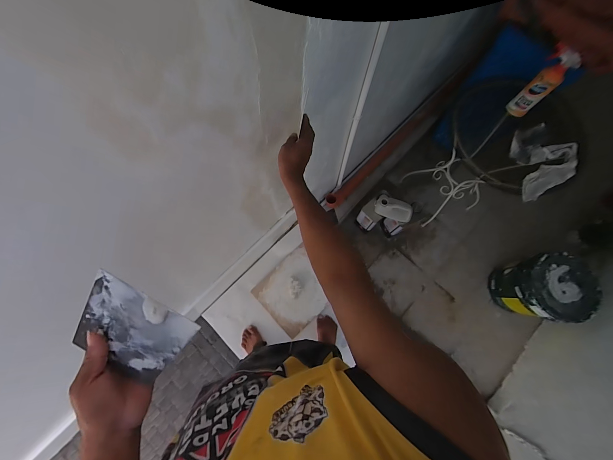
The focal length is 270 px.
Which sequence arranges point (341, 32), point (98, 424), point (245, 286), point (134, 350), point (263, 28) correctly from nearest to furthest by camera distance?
point (98, 424), point (134, 350), point (263, 28), point (341, 32), point (245, 286)

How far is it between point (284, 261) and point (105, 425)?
113.8 cm

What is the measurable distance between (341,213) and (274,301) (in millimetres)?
596

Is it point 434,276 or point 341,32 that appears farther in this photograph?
point 434,276

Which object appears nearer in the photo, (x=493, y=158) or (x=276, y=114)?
(x=276, y=114)

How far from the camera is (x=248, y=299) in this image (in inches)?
54.74

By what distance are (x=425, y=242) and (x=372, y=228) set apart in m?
0.330

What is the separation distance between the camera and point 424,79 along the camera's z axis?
133.7cm

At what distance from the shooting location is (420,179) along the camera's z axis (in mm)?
1724

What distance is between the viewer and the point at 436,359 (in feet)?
0.859

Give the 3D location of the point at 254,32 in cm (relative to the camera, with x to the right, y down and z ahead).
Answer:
(-7.5, -28.3, 38.8)

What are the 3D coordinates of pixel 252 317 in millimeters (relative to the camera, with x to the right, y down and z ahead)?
(-271, 443, 1371)

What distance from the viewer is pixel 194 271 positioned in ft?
3.380

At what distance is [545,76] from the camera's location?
0.895 meters

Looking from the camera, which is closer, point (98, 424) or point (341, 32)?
point (98, 424)

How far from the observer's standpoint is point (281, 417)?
0.817ft

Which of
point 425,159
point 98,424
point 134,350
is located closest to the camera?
point 98,424

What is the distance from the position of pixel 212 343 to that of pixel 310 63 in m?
1.282

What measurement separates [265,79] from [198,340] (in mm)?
1268

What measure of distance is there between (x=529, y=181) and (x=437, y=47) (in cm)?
64.7

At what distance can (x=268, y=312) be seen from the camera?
138.9cm

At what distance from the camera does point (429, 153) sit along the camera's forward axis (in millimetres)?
1591

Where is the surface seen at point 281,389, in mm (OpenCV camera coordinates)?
(-28, 173, 293)
